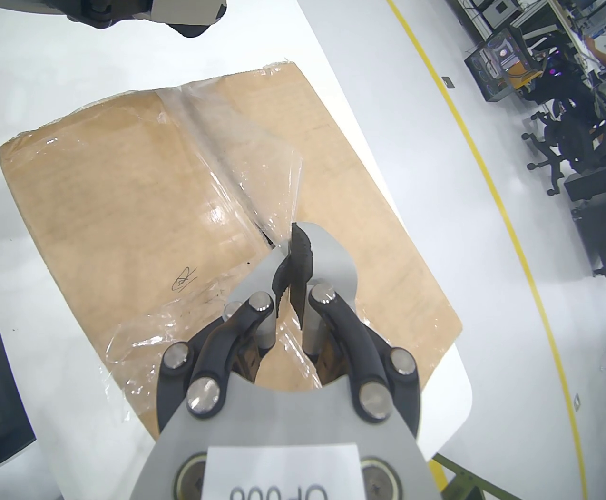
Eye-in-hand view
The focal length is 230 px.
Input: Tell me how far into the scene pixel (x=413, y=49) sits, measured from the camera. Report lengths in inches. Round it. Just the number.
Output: 67
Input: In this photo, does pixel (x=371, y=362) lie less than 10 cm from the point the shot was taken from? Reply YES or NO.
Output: YES
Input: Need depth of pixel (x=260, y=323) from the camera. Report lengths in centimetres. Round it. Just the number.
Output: 8
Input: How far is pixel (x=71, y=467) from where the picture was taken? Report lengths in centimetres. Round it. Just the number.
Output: 21
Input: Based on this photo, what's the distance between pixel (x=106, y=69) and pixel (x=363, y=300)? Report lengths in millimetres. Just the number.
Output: 466
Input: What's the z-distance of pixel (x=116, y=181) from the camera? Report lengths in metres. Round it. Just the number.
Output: 0.14
